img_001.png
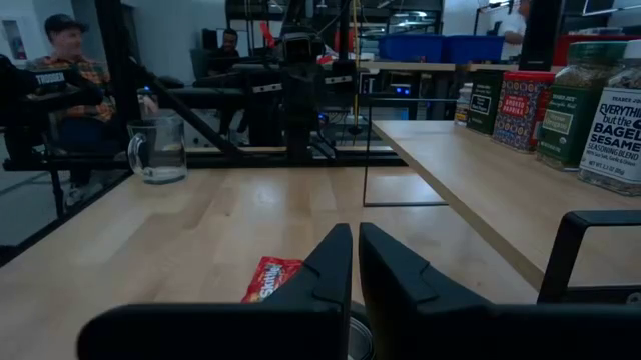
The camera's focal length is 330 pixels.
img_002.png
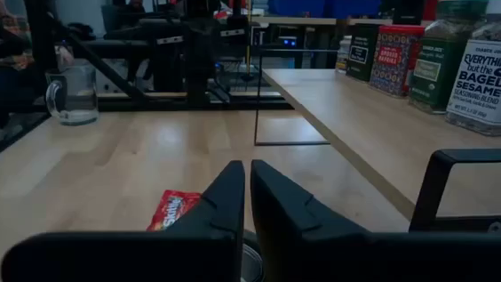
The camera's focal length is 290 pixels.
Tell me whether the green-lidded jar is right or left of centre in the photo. Right
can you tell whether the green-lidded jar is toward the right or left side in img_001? Right
